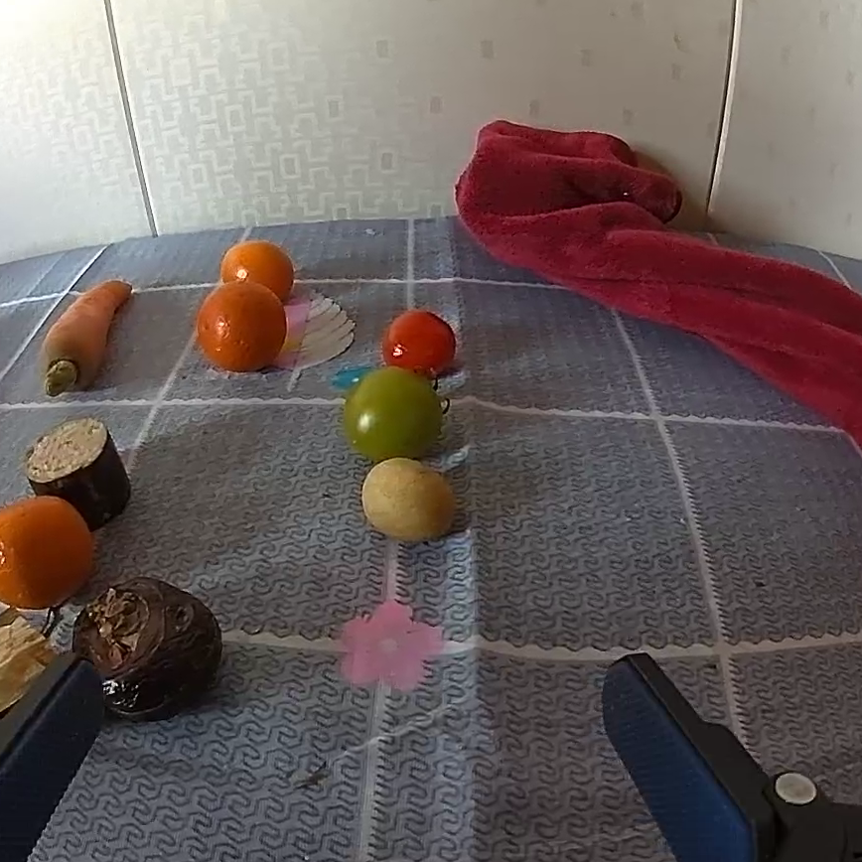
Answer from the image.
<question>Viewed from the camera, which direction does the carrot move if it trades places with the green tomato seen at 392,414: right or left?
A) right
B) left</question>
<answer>A)</answer>
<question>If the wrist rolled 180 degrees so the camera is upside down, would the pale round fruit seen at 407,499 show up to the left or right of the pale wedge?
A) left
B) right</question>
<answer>A)</answer>
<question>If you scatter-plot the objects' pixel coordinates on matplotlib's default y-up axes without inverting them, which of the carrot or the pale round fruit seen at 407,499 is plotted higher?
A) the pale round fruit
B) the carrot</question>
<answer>A)</answer>
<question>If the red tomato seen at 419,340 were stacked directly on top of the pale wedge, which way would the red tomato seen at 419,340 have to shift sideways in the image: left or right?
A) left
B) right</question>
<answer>A)</answer>
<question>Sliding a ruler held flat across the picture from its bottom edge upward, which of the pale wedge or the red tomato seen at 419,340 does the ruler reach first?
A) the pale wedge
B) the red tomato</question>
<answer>A)</answer>
